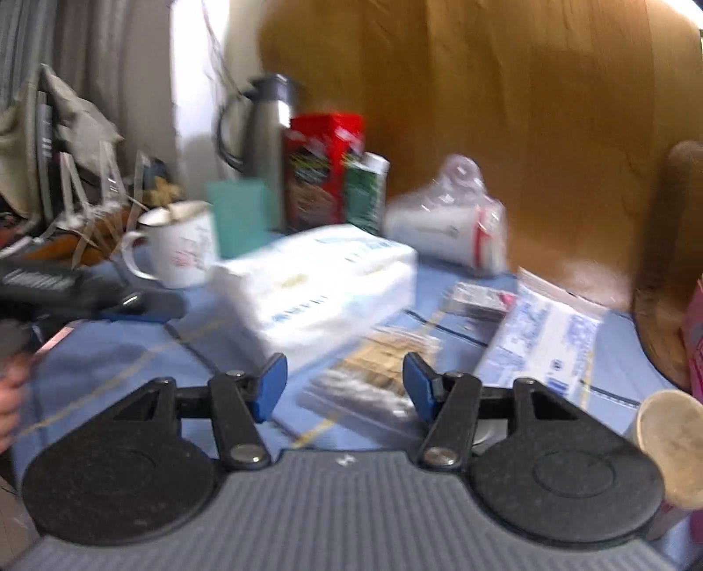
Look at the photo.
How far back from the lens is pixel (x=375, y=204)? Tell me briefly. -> Roughly 410 mm from the viewpoint.
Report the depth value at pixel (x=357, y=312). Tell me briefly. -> 236 mm from the camera.
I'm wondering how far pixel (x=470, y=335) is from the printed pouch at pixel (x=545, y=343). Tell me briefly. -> ~86 mm
